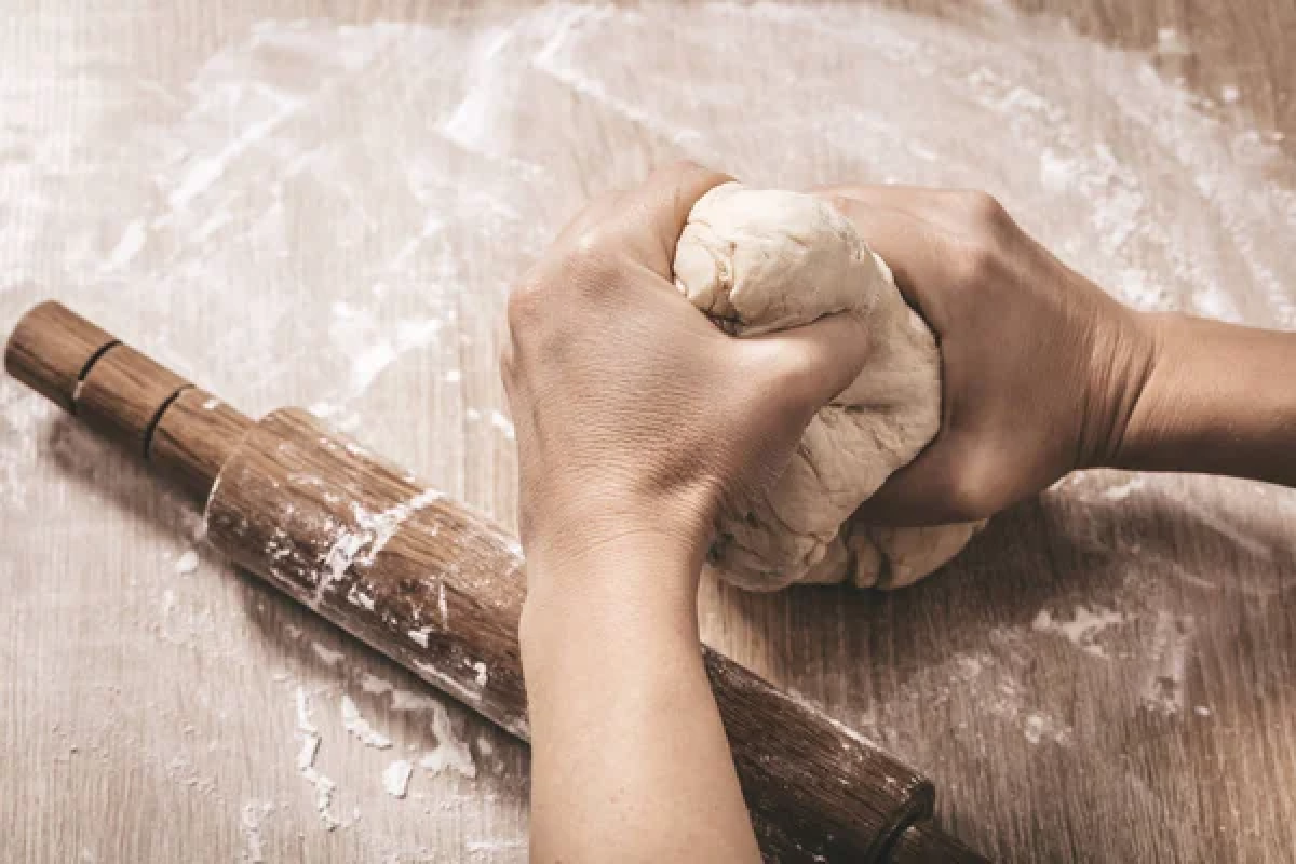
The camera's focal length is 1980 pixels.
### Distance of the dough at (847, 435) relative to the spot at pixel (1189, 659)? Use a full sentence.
The distance of the spot at pixel (1189, 659) from the dough at (847, 435) is about 16.3 centimeters.

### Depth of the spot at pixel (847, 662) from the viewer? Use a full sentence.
The camera sees the spot at pixel (847, 662) at a depth of 72.7 centimeters.

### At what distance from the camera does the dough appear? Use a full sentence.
The camera sees the dough at a depth of 66.9 centimeters.

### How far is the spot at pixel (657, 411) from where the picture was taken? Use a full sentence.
Judging by eye, the spot at pixel (657, 411) is 60.0 centimeters from the camera.

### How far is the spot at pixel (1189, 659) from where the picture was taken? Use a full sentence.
The spot at pixel (1189, 659) is at a depth of 72.4 centimeters.

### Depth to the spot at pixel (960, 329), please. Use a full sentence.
In camera coordinates, the spot at pixel (960, 329) has a depth of 68.2 centimeters.

